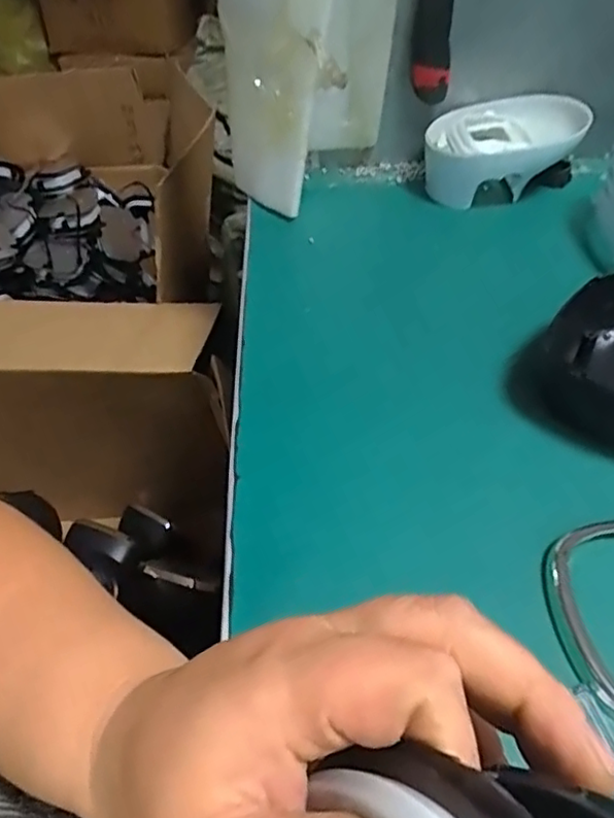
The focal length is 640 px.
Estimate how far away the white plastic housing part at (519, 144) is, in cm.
69.9
